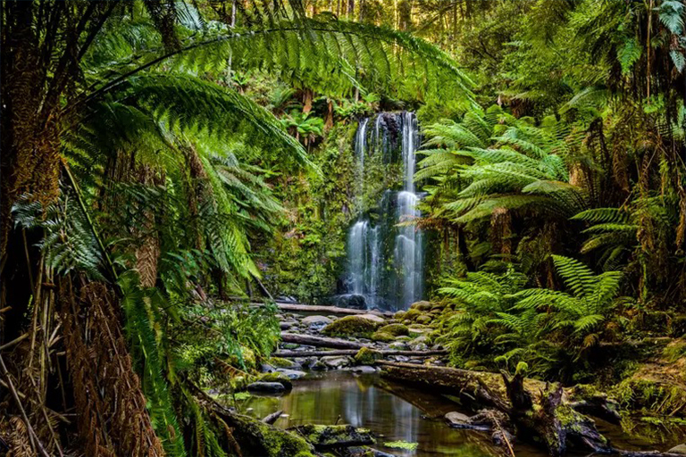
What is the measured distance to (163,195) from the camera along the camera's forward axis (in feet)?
4.72

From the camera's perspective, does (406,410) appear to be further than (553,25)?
Yes

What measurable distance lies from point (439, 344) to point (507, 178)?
7.44 ft

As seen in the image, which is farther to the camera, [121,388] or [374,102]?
[374,102]

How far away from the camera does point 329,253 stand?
13.0m

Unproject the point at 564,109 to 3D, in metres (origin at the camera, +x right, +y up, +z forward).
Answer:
(2.53, 1.36, 5.50)

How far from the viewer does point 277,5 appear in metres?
1.07

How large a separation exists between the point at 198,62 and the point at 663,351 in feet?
12.4

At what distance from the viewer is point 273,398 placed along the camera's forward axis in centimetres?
377

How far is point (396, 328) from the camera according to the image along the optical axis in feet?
23.8

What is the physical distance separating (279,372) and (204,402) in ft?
9.44

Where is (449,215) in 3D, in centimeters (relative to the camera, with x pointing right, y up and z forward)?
(144, 18, 653)

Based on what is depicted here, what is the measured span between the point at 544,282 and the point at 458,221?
142cm

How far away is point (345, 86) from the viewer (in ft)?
5.39

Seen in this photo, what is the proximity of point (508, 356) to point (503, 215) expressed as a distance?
76.8 inches

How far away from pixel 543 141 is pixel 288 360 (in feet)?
13.5

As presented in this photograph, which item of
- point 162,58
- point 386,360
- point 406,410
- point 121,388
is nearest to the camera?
point 121,388

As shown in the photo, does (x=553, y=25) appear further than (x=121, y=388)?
Yes

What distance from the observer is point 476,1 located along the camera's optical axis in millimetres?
4340

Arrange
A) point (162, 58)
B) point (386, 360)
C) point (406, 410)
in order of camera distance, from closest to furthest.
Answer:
point (162, 58), point (406, 410), point (386, 360)

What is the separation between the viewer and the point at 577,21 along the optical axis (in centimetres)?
386

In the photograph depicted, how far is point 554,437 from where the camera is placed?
2.67 m

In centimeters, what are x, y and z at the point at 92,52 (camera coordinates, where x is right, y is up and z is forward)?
(-73, 51, 140)
